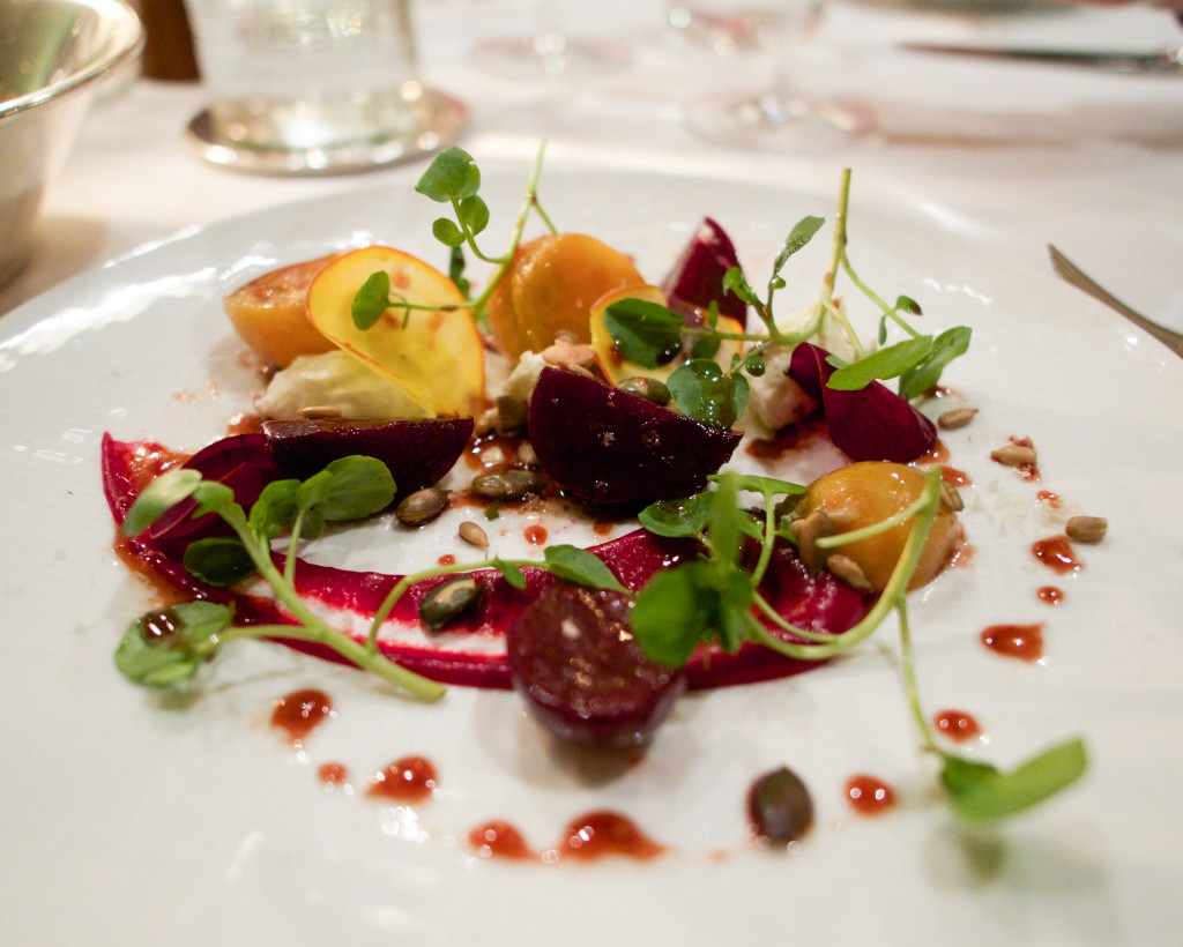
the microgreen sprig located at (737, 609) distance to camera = 7.3 in.
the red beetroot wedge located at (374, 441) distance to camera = 9.3 in.
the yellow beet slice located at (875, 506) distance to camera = 8.7 in.
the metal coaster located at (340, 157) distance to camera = 15.7 in.
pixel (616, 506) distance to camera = 9.6 in.
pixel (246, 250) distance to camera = 12.0 in.
